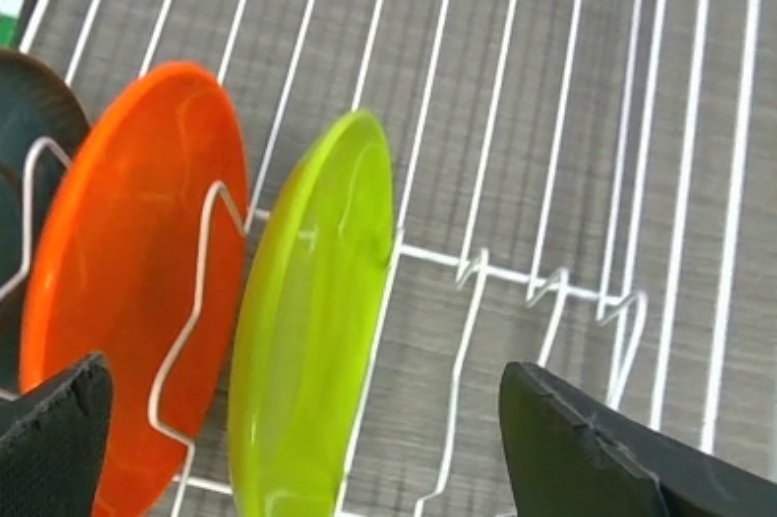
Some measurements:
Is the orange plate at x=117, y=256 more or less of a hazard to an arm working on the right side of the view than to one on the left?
less
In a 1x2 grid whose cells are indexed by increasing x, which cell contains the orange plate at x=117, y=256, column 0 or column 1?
column 0
